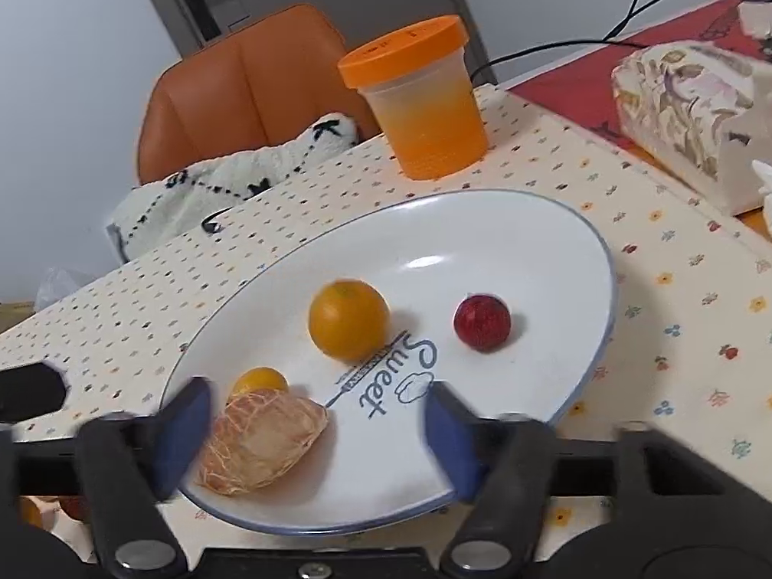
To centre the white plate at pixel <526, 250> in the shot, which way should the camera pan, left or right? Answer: right
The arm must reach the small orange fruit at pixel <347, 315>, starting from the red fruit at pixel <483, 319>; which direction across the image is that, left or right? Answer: left
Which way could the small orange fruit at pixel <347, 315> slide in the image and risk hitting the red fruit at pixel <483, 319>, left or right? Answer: right
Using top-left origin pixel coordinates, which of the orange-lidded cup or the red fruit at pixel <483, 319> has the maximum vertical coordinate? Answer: the red fruit
